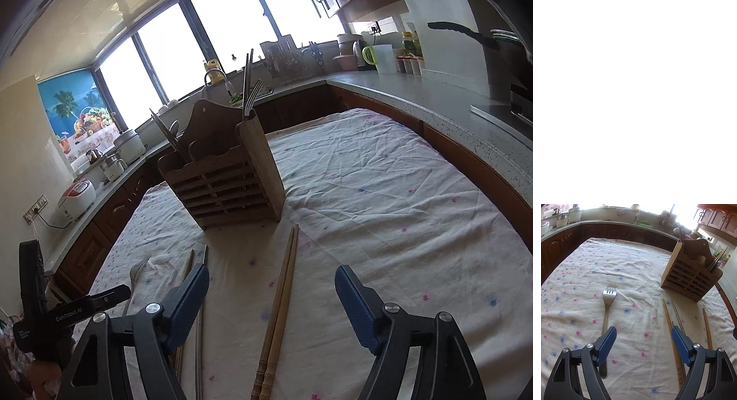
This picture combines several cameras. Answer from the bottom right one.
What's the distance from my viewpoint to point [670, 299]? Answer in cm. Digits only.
24.0
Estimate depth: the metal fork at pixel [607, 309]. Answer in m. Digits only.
0.172
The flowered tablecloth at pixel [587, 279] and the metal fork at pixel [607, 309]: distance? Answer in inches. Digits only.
4.2
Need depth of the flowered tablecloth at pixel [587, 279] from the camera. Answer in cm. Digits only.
20.8
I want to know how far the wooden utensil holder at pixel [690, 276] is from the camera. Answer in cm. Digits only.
21.2
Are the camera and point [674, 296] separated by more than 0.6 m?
no
